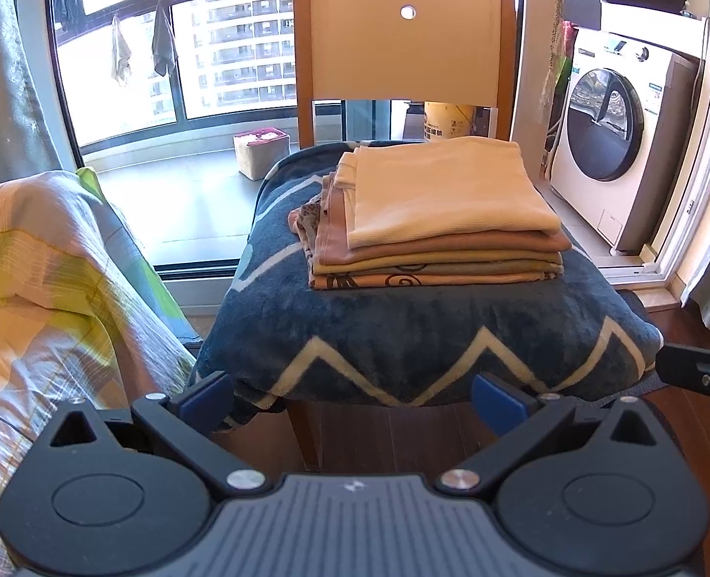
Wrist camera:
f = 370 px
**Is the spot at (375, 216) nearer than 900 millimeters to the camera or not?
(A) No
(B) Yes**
B

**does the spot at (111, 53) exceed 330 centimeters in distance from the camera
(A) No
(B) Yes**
A

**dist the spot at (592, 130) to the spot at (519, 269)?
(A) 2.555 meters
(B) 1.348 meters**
B

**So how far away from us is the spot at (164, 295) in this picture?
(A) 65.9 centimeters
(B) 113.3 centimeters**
A

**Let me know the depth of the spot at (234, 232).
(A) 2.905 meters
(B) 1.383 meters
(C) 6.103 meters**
B

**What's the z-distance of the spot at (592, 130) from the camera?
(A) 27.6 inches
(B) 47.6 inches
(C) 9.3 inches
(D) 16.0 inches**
B

